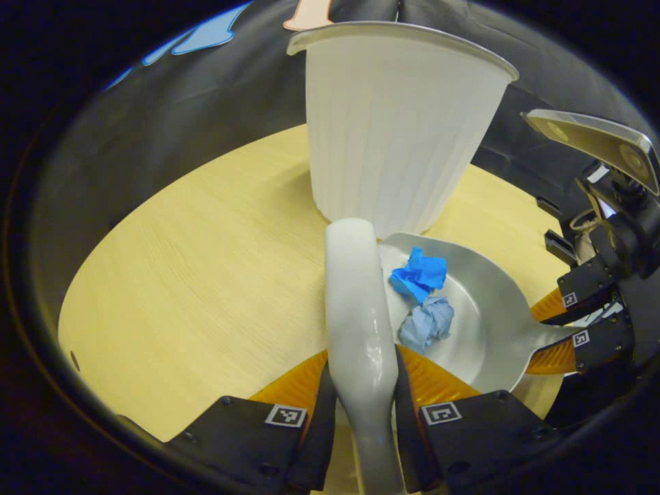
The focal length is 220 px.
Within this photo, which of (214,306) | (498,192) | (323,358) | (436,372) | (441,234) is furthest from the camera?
(498,192)

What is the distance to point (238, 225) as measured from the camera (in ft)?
0.850

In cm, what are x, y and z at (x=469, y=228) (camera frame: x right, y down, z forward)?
(21.3, -3.4, 28.6)

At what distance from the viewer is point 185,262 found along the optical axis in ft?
0.728

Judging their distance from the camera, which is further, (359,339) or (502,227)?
(502,227)

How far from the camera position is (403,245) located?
0.203 metres

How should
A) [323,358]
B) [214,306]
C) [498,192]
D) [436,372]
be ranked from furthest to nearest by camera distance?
1. [498,192]
2. [214,306]
3. [323,358]
4. [436,372]

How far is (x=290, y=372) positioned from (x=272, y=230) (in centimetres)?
18.8

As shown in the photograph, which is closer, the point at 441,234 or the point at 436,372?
the point at 436,372

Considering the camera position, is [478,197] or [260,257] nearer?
[260,257]

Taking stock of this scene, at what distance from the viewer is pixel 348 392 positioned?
0.294 feet

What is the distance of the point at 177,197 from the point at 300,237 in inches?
9.79

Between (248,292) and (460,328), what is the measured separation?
0.704 feet

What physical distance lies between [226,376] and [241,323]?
2.42 inches

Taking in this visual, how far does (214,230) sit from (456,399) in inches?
11.67

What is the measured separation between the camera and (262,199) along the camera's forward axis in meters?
0.293

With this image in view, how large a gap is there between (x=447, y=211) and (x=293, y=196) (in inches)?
9.25

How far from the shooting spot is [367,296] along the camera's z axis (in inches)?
4.67

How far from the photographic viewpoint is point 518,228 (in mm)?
304

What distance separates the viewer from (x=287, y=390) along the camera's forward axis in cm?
8.4

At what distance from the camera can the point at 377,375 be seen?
0.090m

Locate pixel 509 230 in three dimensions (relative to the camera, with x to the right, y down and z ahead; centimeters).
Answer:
(32.2, -3.7, 29.8)

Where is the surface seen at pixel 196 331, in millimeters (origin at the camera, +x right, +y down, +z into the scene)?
(-135, 92, 172)
